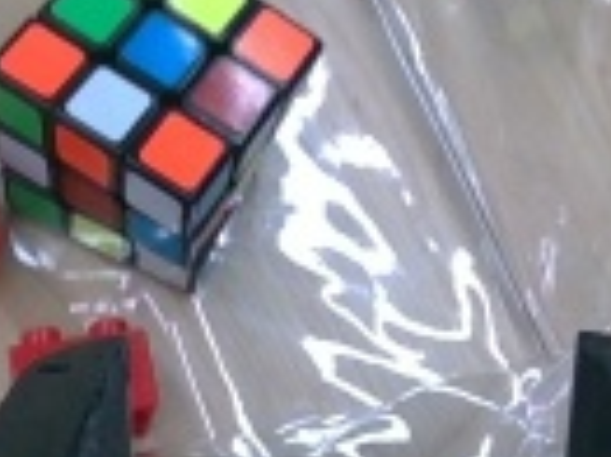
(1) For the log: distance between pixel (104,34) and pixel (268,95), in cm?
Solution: 3.9cm.
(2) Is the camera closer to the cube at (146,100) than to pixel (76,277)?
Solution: Yes.
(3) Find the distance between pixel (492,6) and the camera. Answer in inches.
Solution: 13.1in.
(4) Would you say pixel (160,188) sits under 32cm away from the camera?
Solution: Yes.
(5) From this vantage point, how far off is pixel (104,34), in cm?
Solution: 23.0cm.
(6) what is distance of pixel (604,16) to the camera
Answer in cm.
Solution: 34.1cm.
